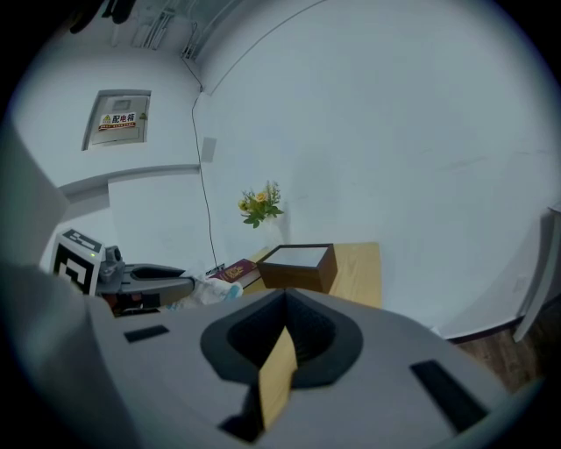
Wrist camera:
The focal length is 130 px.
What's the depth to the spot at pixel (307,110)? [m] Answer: The depth is 0.464m.
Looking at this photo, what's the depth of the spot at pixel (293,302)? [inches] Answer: I'd say 3.5in.
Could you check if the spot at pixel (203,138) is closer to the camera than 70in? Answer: yes
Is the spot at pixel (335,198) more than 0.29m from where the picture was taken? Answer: yes
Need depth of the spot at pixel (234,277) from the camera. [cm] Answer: About 43.0cm from the camera.
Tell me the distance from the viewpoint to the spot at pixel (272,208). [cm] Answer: 53.3cm or so.
